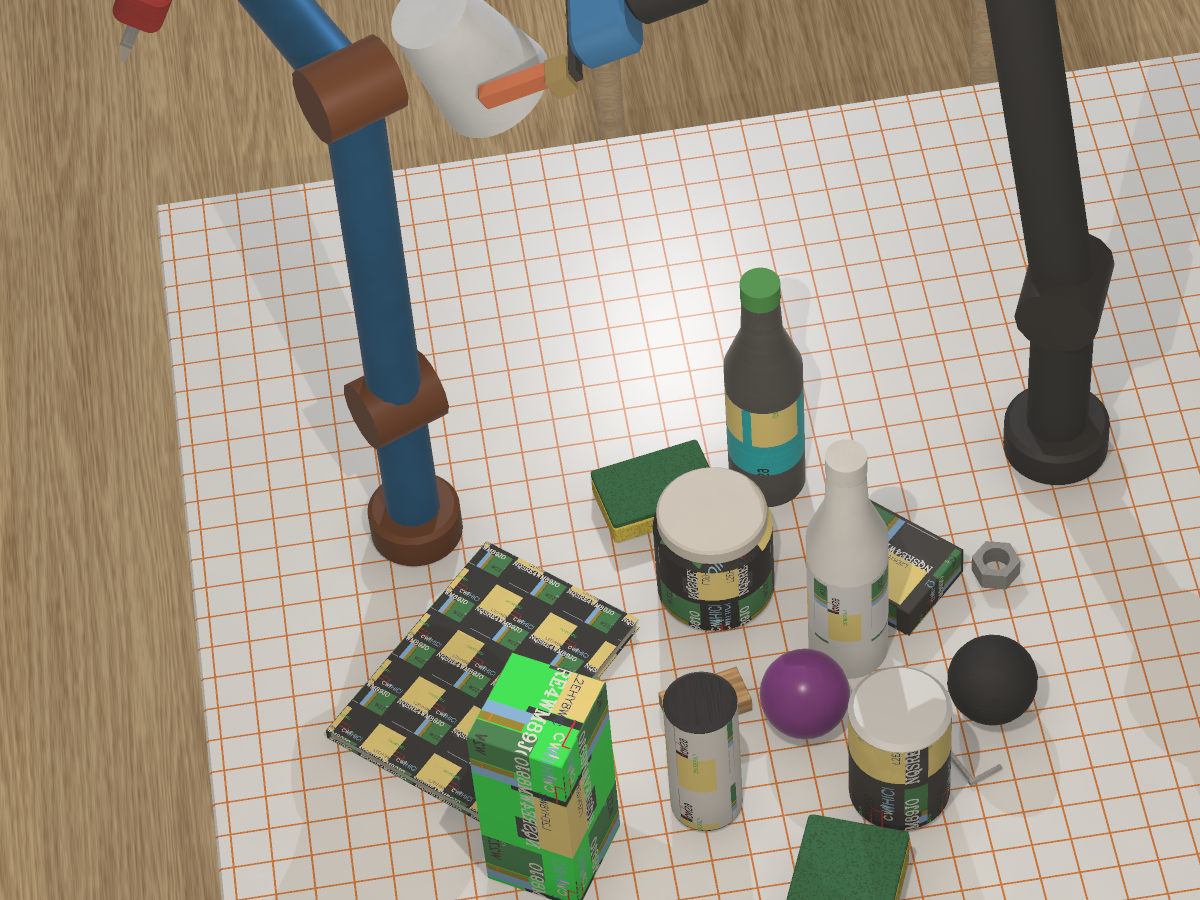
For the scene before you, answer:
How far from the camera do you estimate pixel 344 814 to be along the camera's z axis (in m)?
2.743

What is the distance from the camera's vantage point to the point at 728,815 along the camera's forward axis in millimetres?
2704

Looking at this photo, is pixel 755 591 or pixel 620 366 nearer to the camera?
pixel 755 591

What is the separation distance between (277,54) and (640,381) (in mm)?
1315

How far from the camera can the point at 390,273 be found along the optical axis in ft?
8.642

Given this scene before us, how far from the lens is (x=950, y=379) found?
2968 millimetres

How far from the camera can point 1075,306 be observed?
2732 mm

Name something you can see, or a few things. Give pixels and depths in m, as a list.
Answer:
- jar [713, 549]: 2.752 m
- box [544, 778]: 2.558 m

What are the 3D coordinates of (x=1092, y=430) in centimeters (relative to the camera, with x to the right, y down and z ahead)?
(38.1, -1.5, 288.2)

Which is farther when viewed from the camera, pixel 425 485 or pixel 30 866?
pixel 30 866

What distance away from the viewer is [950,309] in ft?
9.886

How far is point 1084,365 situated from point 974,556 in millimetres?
168

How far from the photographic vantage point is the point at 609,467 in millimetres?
2899

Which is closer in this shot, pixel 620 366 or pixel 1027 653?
pixel 1027 653

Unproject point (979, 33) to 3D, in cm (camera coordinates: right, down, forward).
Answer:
(37.5, -41.2, 367.9)

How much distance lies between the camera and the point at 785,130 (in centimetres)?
314.8

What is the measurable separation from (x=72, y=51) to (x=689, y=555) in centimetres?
167.2

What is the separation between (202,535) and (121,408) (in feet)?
3.207
